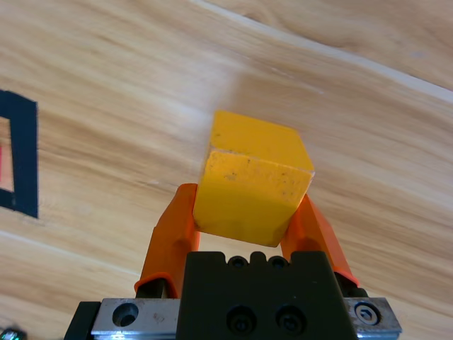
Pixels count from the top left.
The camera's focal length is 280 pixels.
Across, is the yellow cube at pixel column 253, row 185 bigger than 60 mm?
no

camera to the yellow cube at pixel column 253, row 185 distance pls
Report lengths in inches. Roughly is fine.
4 in

